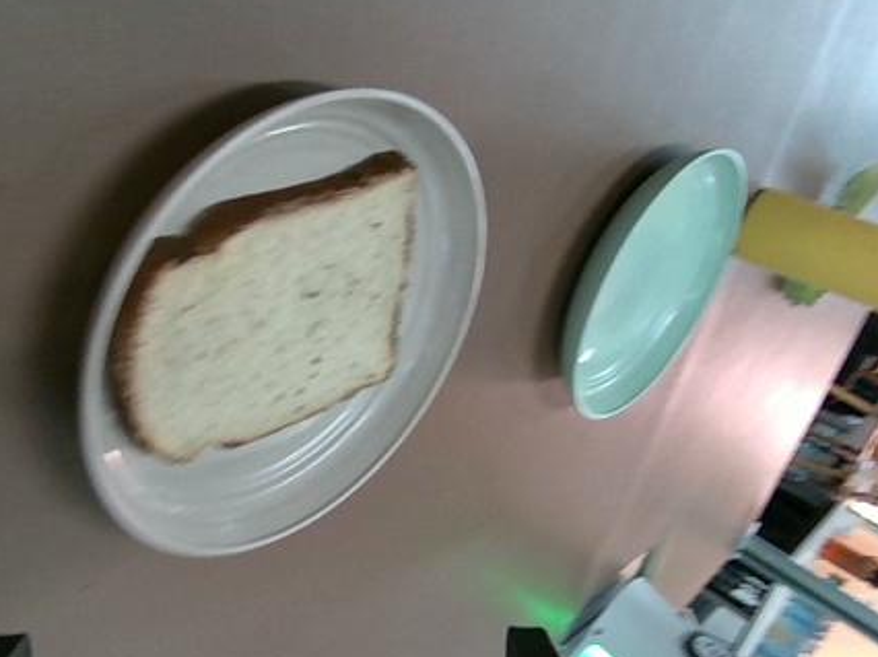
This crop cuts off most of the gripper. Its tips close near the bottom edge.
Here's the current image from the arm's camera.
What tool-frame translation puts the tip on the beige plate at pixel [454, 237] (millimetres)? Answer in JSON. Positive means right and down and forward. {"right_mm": 68, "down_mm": -94, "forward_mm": 204}
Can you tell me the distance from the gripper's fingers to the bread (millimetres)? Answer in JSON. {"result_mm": 157}
